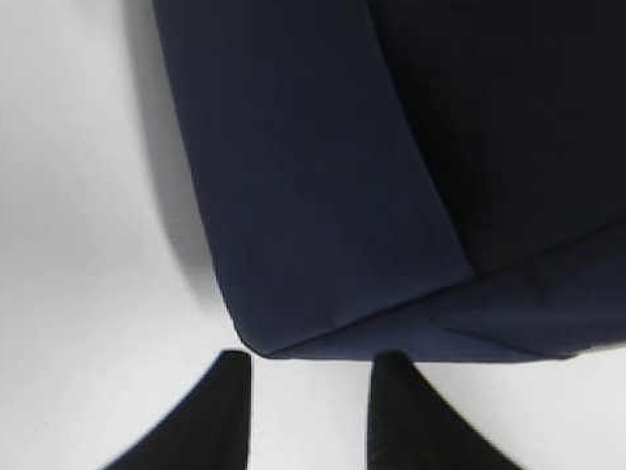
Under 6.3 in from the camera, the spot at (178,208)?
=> Nope.
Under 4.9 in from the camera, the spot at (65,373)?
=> Nope.
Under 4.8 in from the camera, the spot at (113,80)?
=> Nope.
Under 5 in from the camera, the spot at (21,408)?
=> Nope.
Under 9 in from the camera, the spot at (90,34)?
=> Nope.
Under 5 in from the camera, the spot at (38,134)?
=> Nope.
